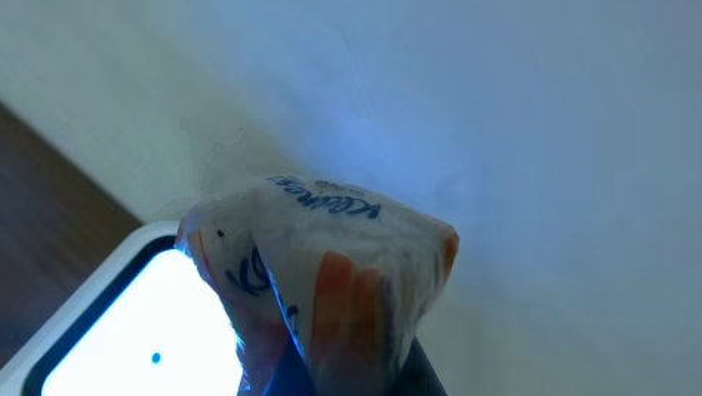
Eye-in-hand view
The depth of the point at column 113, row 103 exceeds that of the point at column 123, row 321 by 5.2 cm.
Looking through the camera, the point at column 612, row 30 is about 14.4 cm away.
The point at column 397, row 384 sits 7.0 cm from the camera.
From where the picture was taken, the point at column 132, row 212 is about 27.5 cm away.
